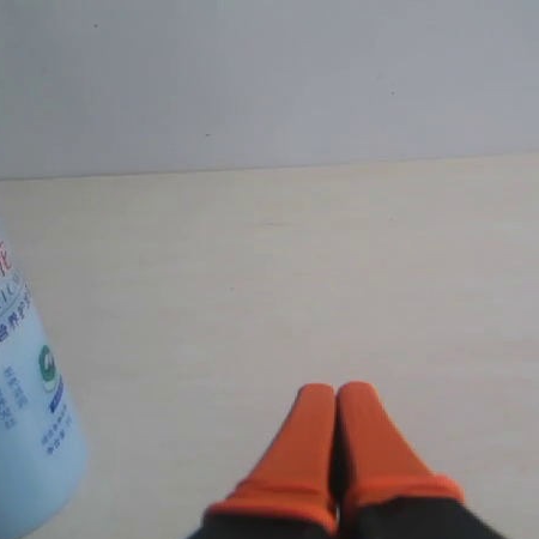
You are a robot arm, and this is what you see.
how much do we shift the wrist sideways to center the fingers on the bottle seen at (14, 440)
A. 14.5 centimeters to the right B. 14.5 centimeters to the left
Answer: B.
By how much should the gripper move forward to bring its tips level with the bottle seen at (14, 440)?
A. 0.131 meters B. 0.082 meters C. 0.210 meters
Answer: A.
